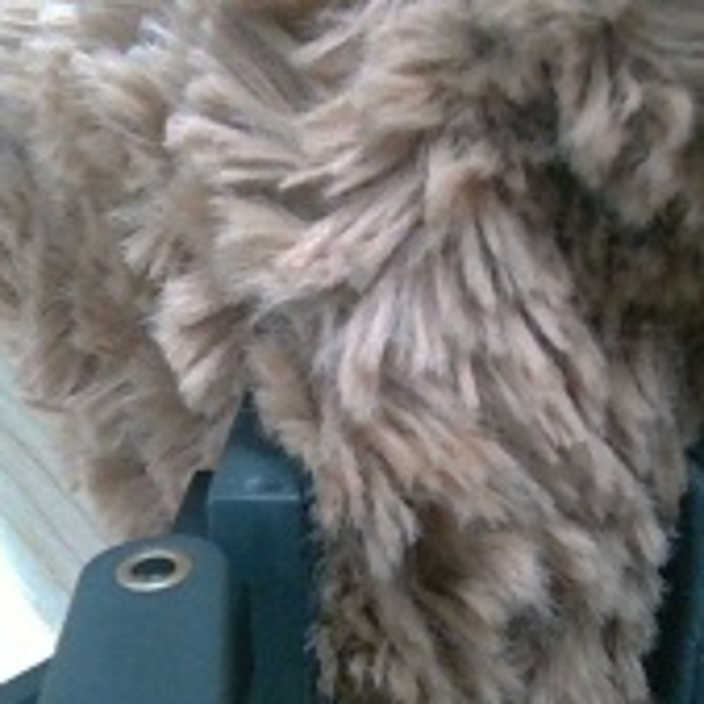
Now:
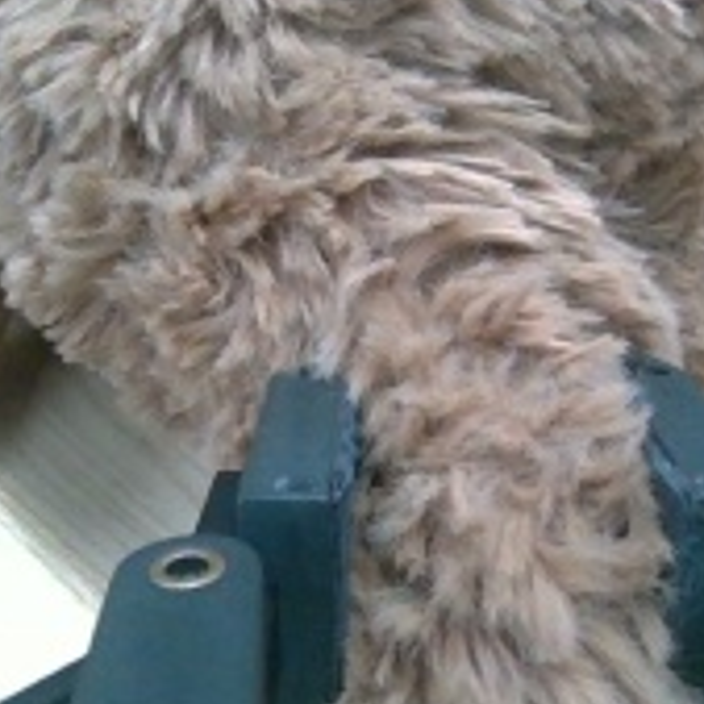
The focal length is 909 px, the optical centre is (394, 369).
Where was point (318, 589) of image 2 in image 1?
on the gripper
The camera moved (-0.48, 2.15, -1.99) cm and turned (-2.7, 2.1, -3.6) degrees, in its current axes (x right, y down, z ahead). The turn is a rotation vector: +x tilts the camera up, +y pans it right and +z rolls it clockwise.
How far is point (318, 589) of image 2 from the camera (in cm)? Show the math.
Same point in image 1: it moves with the camera, so can't triangulate
Depth ~ 7.3 cm
